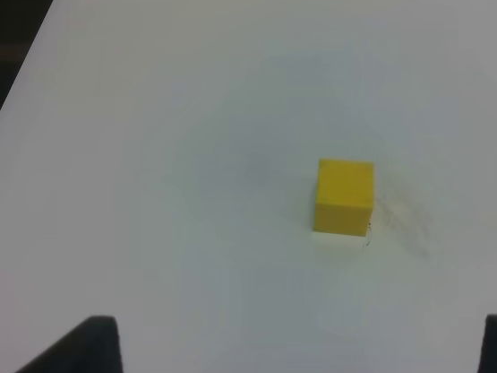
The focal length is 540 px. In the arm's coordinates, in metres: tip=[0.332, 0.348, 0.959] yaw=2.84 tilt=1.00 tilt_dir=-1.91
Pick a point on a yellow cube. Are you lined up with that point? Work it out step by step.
Yellow cube: pixel (343, 195)
Going straight down, the gripper lands: below the image
Error right in the image ≈ 0.045 m
Error up in the image ≈ 0.168 m
Image right, in the arm's axes = (cos(yaw), sin(yaw)) = (cos(2.84), sin(2.84)) = (-0.955, 0.297)
Image up, in the arm's axes = (-sin(yaw), cos(yaw)) = (-0.297, -0.955)
Move = error right · image right + error up · image up = 0.045 · (-0.955, 0.297) + 0.168 · (-0.297, -0.955) = (-0.093, -0.147) m
Target = tip + move = (0.332, 0.348) + (-0.093, -0.147) = (0.239, 0.201) m
Distance to move = √((-0.093)² + (-0.147)²) = 0.174 m
Lined up (within 0.02 m)? 0.174 ≥ 0.02, so no
